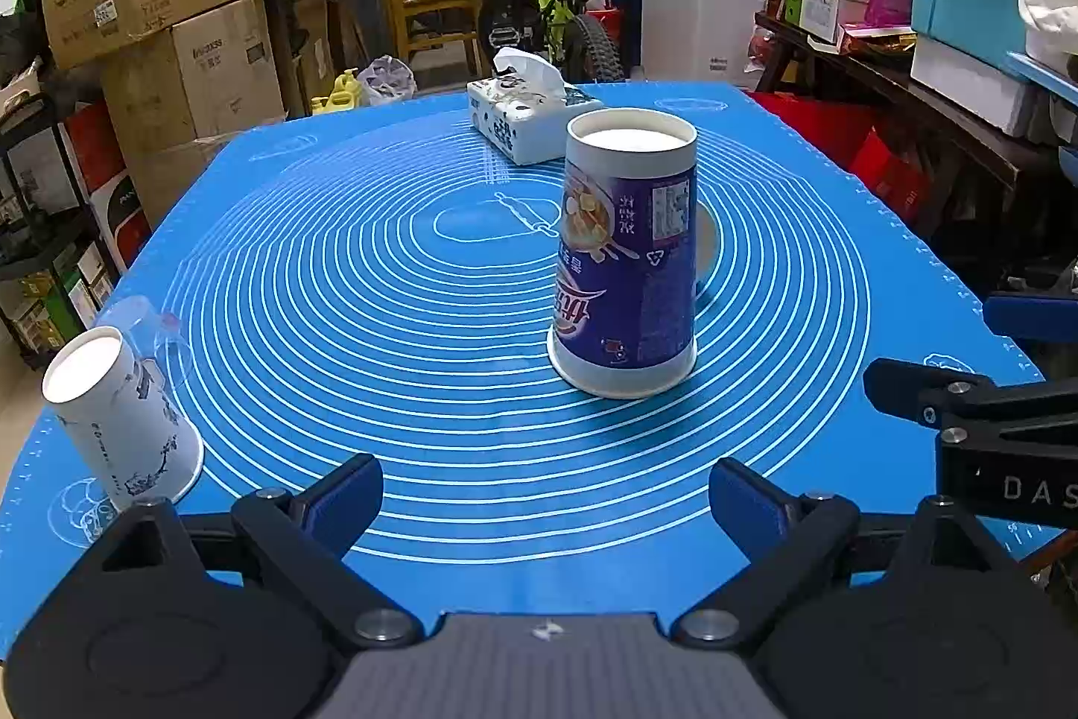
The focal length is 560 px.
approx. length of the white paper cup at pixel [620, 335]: 135 millimeters
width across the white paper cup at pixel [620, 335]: 61 millimeters
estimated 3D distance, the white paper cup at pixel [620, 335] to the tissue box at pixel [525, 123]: 271 millimeters
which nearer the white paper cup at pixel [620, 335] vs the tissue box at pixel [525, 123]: The white paper cup
